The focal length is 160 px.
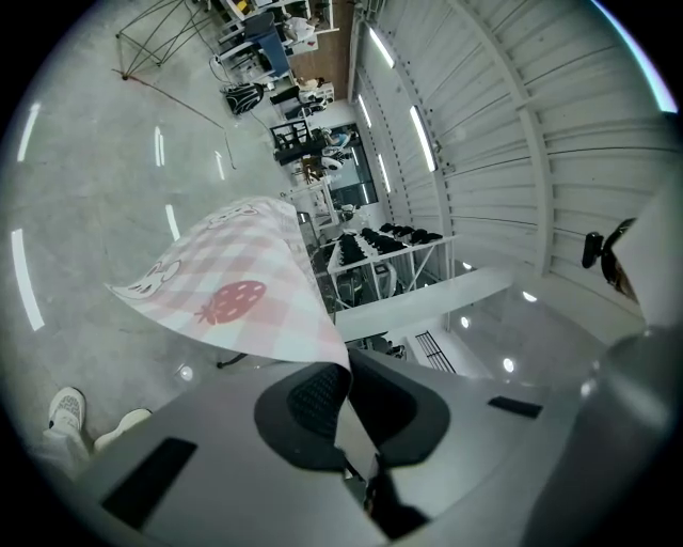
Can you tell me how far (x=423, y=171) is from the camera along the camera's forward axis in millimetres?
3061

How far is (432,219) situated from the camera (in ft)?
11.14

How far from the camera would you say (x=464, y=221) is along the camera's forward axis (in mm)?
2413

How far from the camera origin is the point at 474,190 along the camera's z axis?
1949 mm

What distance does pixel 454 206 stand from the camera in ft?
8.37

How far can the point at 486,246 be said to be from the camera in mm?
2077

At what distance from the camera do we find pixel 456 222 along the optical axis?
2.64 metres

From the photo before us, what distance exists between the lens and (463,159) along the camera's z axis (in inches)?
73.85

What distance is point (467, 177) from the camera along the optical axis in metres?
1.97
